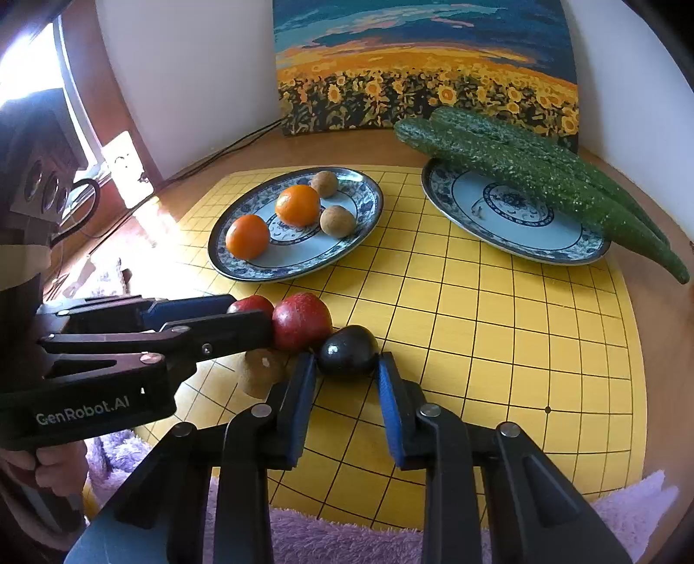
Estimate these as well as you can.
Sliding the apple at (302, 322) over to the sunflower painting at (355, 63) would move it in the image in this vertical direction: up.
Vertical direction of the blue-patterned plate at (295, 253) from the sunflower painting at (355, 63) in the frame: down
the apple at (302, 322) is the destination; in depth from the camera, the blue-patterned plate at (295, 253) goes closer
Pushing the sunflower painting at (355, 63) to the apple at (302, 322) moves it, in depth from the camera, closer
